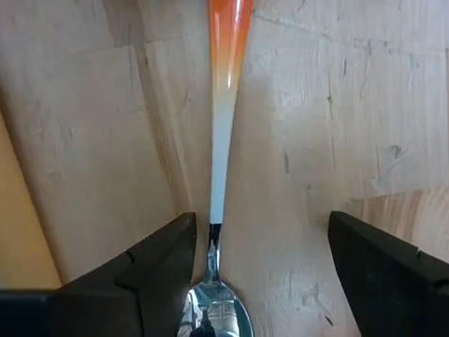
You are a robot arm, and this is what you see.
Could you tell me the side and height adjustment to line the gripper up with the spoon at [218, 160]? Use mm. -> 16 millimetres left; 24 millimetres up.
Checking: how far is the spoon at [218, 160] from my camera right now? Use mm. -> 103 millimetres.
